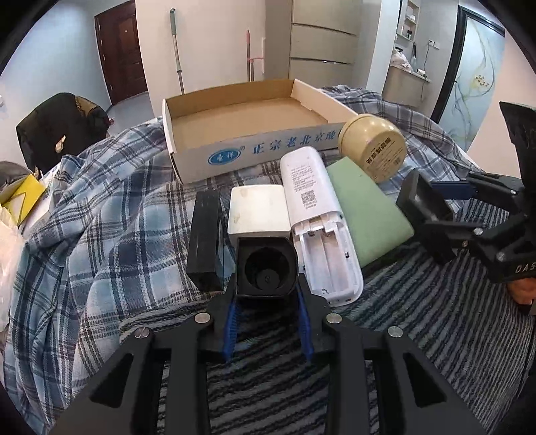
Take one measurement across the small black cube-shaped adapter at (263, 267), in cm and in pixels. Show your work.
Real span ≈ 3.0 cm
Opposite edges: (236, 267), (296, 267)
Apparent span = 296 - 236 = 60 px
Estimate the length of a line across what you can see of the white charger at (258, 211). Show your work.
Real span ≈ 4.5 cm
Opposite edges: (228, 216), (287, 208)
Apparent span = √((287 - 228)² + (216 - 208)²) = 60 px
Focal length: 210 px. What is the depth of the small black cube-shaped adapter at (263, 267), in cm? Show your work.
Distance = focal length × real span / apparent span = 210 × 3.0 / 60 = 10.5 cm
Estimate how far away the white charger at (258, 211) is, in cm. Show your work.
Distance = focal length × real span / apparent span = 210 × 4.5 / 60 = 15.8 cm
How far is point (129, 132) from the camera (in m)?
0.234
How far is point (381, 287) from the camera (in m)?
0.111
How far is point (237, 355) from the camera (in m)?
0.092
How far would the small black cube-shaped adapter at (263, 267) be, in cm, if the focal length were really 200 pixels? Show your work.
Distance = focal length × real span / apparent span = 200 × 3.0 / 60 = 10.0 cm
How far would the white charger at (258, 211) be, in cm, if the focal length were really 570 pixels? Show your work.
Distance = focal length × real span / apparent span = 570 × 4.5 / 60 = 42.8 cm
